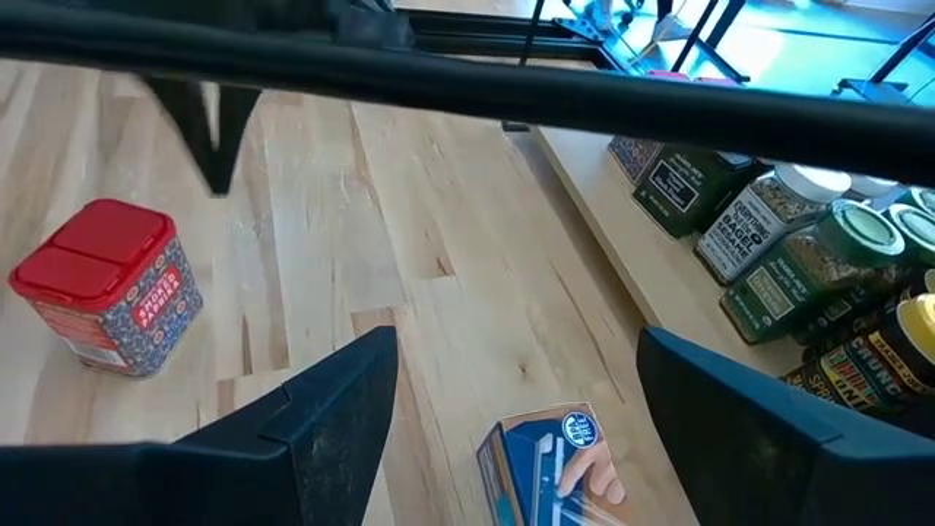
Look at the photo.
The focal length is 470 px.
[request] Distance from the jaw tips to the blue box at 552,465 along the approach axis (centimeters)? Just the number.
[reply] 9.6
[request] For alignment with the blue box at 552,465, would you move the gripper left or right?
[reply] right
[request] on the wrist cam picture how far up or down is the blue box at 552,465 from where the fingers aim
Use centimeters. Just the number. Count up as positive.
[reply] -12.6
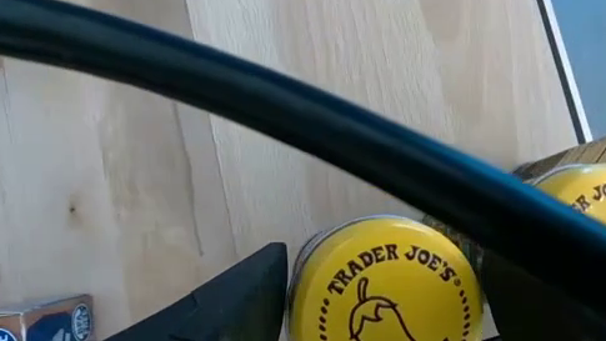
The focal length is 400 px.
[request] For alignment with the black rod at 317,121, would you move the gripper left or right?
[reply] left
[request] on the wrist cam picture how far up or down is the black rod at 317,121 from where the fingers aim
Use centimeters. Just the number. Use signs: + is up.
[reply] +4.7
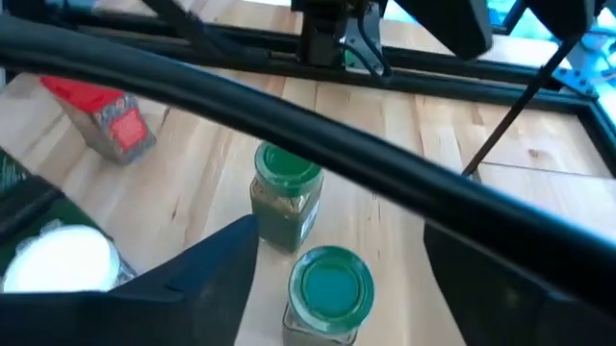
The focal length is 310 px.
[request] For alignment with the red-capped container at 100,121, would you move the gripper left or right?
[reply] left
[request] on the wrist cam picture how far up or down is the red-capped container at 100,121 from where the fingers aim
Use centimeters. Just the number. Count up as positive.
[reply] +0.5
